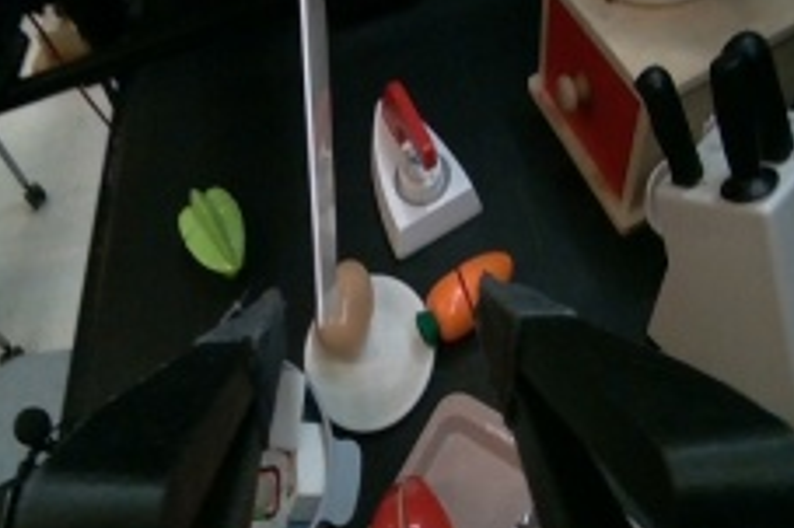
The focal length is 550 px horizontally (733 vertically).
Distance, the red stand at (603, 64) to the knife block at (739, 218)? A rough figure will do. Write numbers in words.
Answer:
Fourteen centimetres.
Not the length, the width: how wide is the green pepper at (215, 232)? A rough figure will do. Write numbers in words.
Answer:
Six centimetres.
If I'm looking through this camera, how far away is the red stand at (603, 64)? A rough figure will do. Write numbers in words.
Answer:
Thirty-nine centimetres.
Say the depth of the knife block at (739, 218). A rough figure will do. Write numbers in words.
Answer:
Twenty-seven centimetres.
